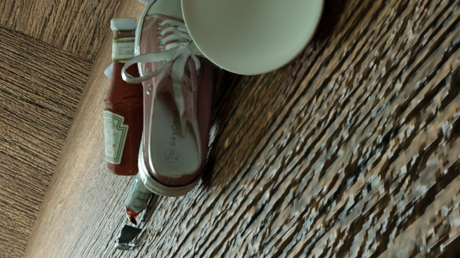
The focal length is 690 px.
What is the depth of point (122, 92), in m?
0.884
